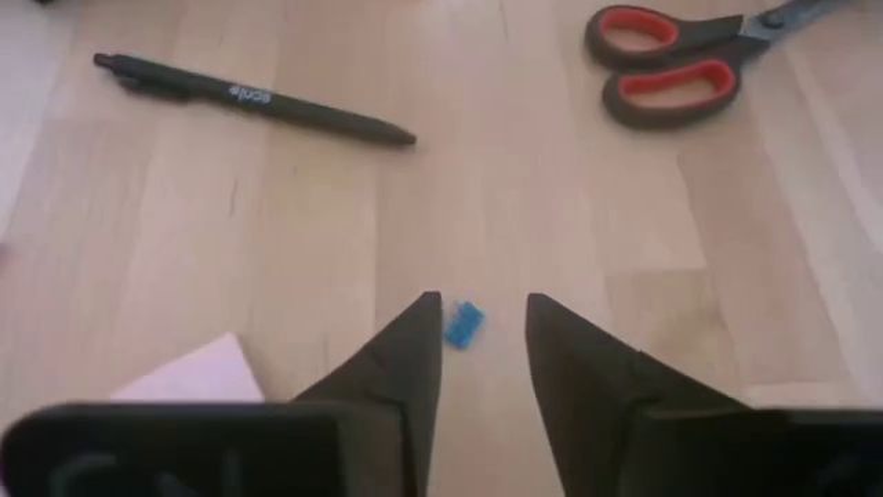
- How far above or below the gripper's pointing line does the black pen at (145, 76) sit in the in-hand camera?
Options: 58 mm down | 58 mm up
- 58 mm up
- If the hand keeps moving straight where it points, how far until the fingertips are level with the black pen?
Options: 227 mm | 111 mm | 54 mm
- 111 mm
- The black pen: left or right of the hand?
Options: left | right
- left
